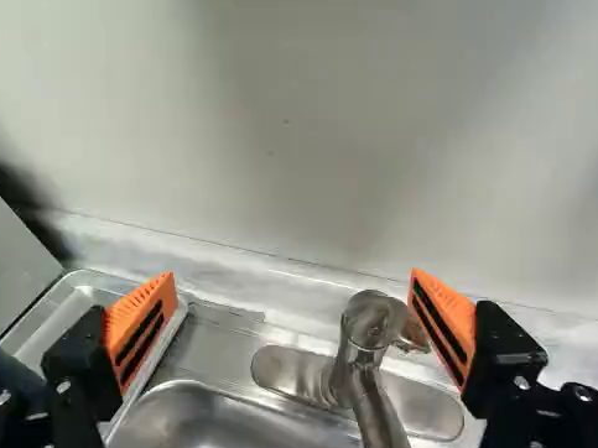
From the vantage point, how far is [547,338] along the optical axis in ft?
1.141

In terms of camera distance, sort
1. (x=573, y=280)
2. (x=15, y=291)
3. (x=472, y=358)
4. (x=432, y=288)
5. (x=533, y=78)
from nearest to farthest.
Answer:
(x=472, y=358), (x=432, y=288), (x=533, y=78), (x=573, y=280), (x=15, y=291)

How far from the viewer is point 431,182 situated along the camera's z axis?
0.279 metres

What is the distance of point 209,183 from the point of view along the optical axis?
35.2 centimetres

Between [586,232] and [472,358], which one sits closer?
[472,358]

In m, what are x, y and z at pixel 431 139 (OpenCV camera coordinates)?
(0.111, -0.072, 0.249)

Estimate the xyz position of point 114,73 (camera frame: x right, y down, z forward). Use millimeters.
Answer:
(-183, -149, 278)

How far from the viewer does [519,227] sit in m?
0.289

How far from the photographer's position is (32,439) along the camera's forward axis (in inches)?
4.09

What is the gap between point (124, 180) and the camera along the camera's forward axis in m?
0.387

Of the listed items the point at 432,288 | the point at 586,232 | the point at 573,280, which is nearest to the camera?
the point at 432,288

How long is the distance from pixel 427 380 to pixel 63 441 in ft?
1.325

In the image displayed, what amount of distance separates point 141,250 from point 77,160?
154 mm

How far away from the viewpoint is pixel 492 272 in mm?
341

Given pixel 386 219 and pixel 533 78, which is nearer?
pixel 533 78

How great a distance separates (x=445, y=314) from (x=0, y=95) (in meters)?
0.514

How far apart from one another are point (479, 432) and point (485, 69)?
1.255 ft

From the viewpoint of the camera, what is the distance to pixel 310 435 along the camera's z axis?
1.254 ft

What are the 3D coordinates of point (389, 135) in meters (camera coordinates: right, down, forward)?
(0.078, -0.077, 0.256)

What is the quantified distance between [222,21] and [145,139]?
0.548ft

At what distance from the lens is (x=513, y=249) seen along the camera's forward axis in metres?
0.310

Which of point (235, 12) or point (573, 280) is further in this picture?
point (573, 280)

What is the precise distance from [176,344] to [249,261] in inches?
6.31
